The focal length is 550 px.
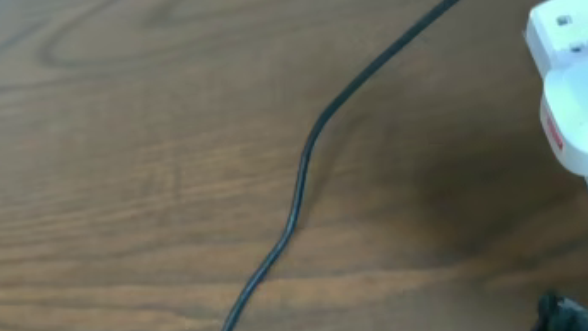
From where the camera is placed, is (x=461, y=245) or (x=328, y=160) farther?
(x=328, y=160)

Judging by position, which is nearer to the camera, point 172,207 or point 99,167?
point 172,207

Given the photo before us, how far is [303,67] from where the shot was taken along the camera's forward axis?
371mm

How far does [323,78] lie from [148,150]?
129 mm

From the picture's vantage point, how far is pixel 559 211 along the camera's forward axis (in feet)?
0.95

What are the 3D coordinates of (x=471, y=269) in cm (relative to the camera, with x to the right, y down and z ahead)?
(8.8, 5.2, 28.8)

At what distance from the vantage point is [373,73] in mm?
354

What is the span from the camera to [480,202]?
0.991 feet

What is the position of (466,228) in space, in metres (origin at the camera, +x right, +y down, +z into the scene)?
(0.089, 0.033, 0.298)

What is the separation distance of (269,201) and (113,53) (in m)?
0.19

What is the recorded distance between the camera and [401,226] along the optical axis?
307 millimetres

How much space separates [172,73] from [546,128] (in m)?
0.25

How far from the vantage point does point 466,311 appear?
28.0cm

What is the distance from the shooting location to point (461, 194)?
30.6 cm

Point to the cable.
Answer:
[294, 209]

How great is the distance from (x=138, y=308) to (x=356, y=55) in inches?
8.28

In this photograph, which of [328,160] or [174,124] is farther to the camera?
[174,124]

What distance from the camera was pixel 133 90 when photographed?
40.3 centimetres
